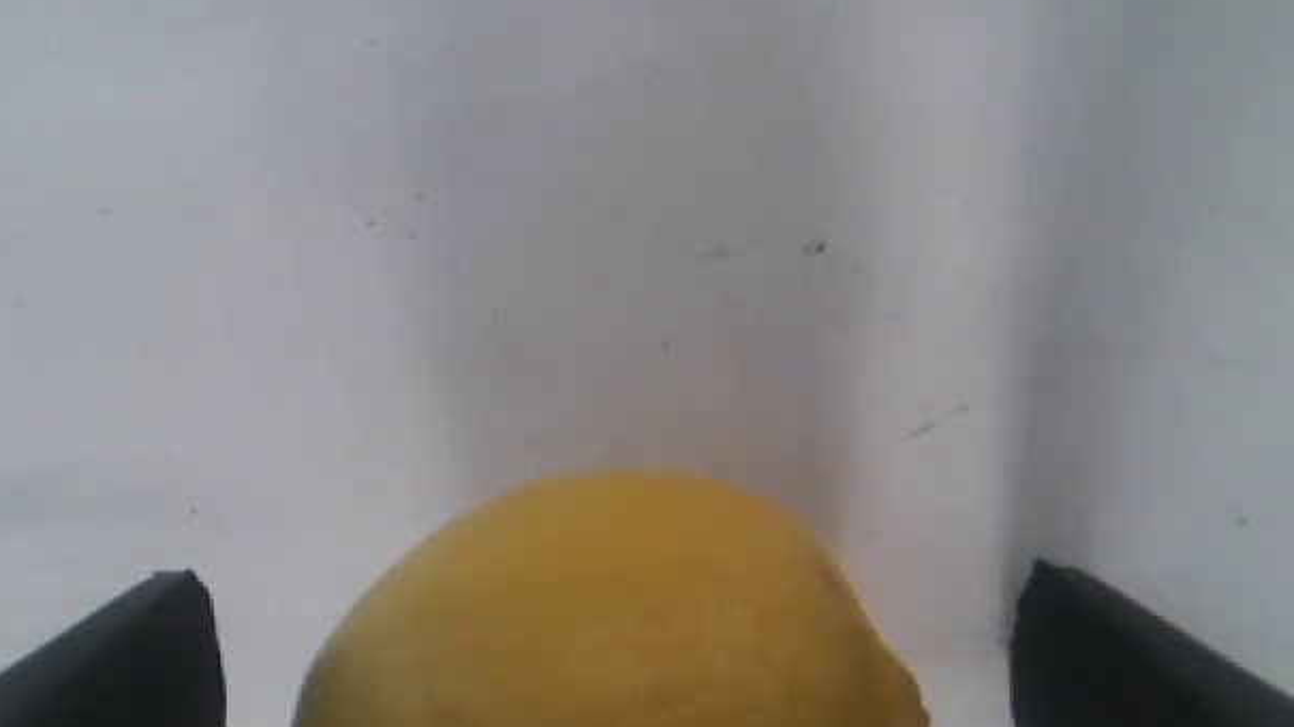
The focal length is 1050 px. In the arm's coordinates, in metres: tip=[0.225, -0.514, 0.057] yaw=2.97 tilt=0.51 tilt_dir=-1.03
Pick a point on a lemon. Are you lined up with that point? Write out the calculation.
Lemon: at (610, 710)
Spot straight below the gripper: (621, 644)
Gap right in the picture ≈ 0.009 m
Gap up in the picture ≈ 0.002 m
Picture right, in the arm's axes = (cos(yaw), sin(yaw)) = (cos(2.97), sin(2.97)) = (-0.985, 0.171)
Picture up, in the arm's axes = (-sin(yaw), cos(yaw)) = (-0.171, -0.985)
Move = gap right × picture right + gap up × picture up = 0.009 × (-0.985, 0.171) + 0.002 × (-0.171, -0.985) = (-0.009, 0.000) m
Target = tip + move = (0.225, -0.514) + (-0.009, 0.000) = (0.216, -0.514) m
Distance to move = √((-0.009)² + 0.000²) = 0.009 m
Lined up (within 0.02 m)? 0.009 < 0.02, so yes
